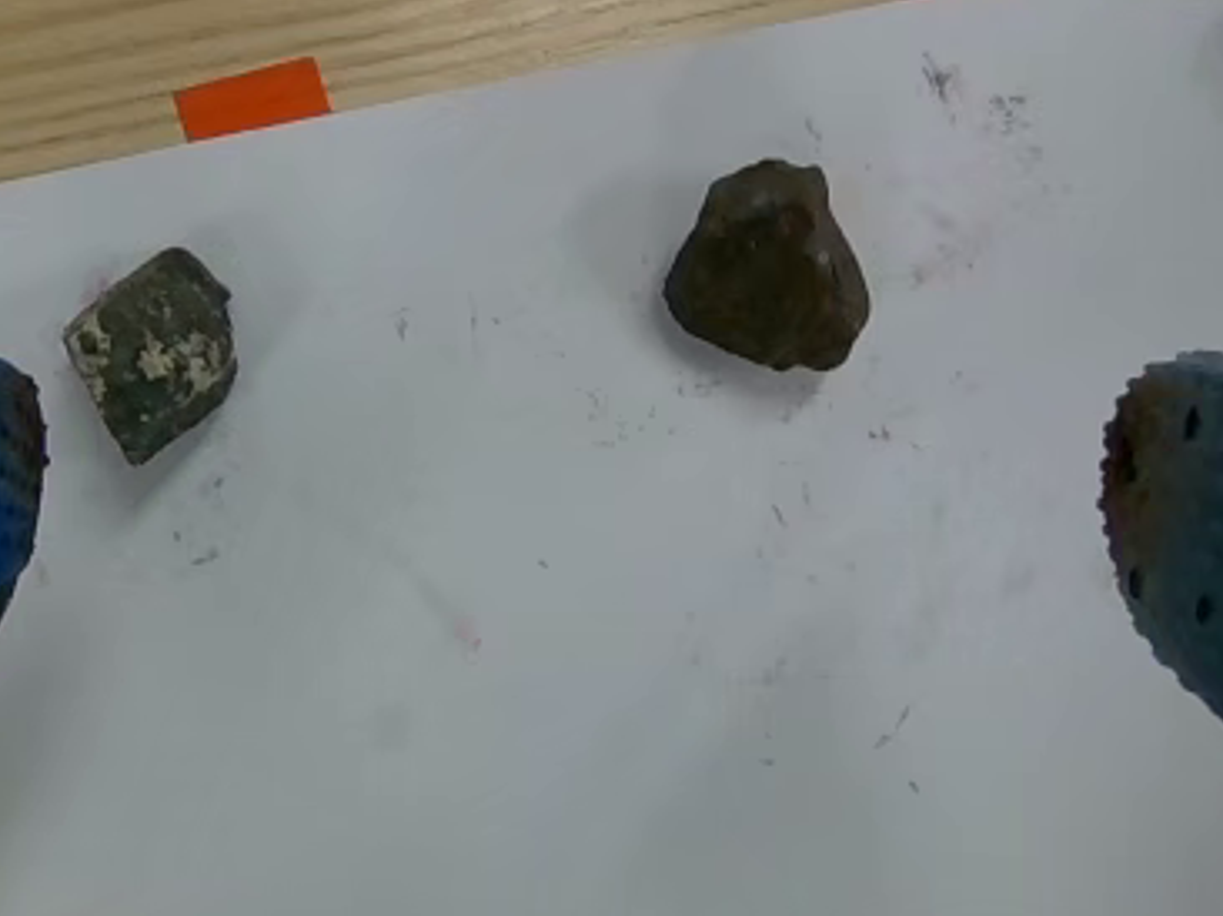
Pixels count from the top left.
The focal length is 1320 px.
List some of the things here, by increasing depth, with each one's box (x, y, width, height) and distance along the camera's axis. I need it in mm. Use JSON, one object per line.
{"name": "dark rock", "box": [63, 247, 174, 218], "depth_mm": 157}
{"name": "dark rock", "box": [665, 160, 207, 211], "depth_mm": 165}
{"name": "orange tape strip", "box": [174, 57, 157, 83], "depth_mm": 181}

